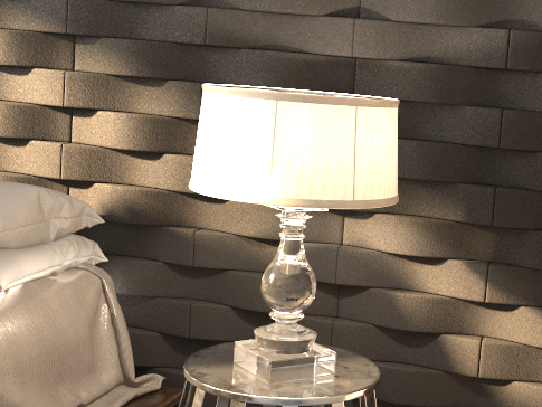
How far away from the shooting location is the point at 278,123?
1.98 m

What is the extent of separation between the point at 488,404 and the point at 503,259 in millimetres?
387

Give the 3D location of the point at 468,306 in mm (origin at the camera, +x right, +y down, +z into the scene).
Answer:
(515, 271, 2528)

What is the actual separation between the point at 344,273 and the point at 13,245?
82 cm

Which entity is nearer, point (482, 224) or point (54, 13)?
point (482, 224)

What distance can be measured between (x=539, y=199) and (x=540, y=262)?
0.16 metres

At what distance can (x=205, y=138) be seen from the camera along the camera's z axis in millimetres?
2100

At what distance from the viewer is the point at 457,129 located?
2.47m

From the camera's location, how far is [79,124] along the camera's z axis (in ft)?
9.30

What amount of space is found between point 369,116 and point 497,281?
0.69 metres

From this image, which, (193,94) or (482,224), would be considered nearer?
(482,224)

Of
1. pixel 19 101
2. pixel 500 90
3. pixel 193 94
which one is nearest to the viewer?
pixel 500 90

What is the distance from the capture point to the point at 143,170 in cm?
278

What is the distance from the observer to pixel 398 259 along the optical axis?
2.57 meters

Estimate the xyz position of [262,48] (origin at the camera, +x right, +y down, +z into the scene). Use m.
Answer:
(-0.02, -0.41, 2.63)

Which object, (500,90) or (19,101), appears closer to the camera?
(500,90)

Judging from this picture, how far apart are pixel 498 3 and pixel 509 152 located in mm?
377

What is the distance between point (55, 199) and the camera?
2.65 m

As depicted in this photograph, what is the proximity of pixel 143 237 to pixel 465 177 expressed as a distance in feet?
3.01

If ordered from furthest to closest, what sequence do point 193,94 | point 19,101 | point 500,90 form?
point 19,101 > point 193,94 > point 500,90

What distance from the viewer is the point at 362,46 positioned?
8.24 ft

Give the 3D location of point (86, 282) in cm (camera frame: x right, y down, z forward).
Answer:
(-47, 20, 265)

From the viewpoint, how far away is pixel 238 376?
2.20 metres
